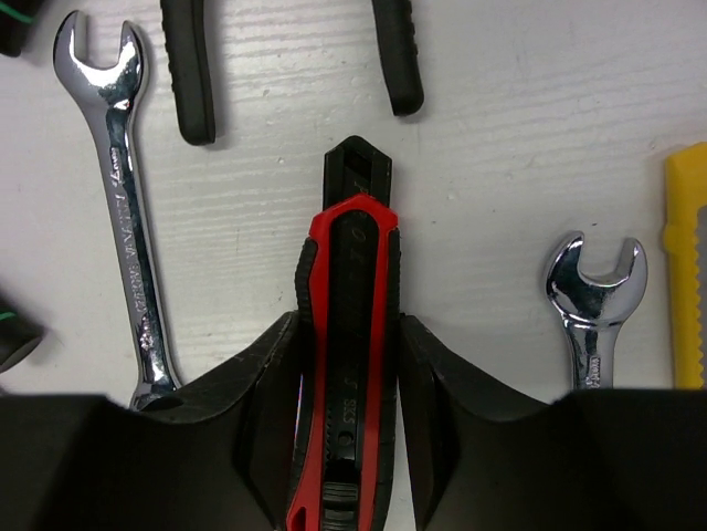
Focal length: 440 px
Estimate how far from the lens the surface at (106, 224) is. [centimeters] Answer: ~15 cm
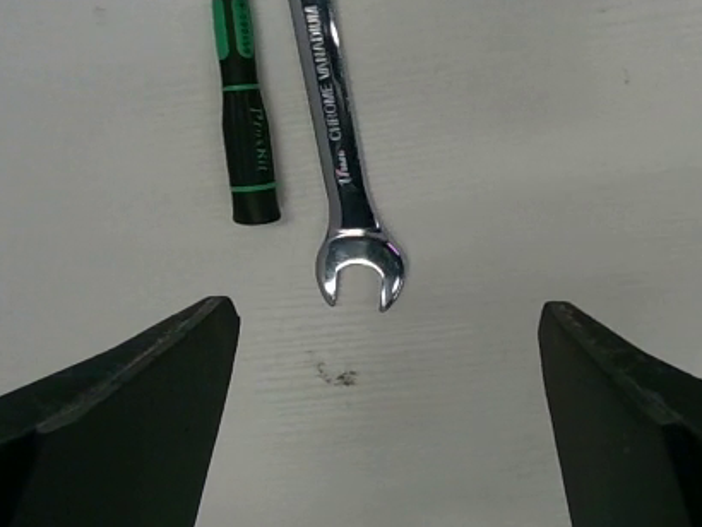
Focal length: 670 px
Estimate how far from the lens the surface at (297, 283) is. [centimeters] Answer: ~26 cm
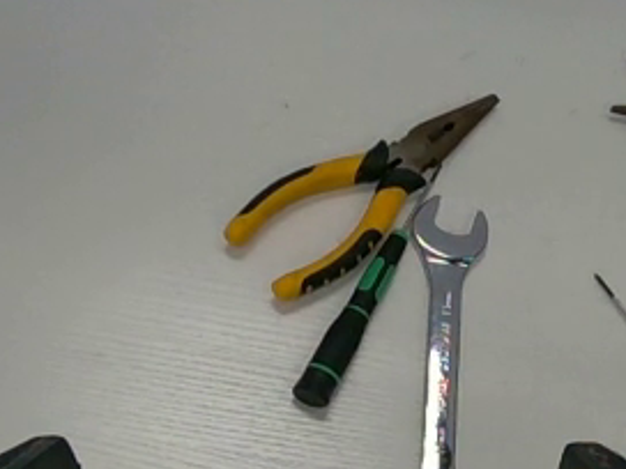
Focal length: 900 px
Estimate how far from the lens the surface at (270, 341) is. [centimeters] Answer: ~41 cm
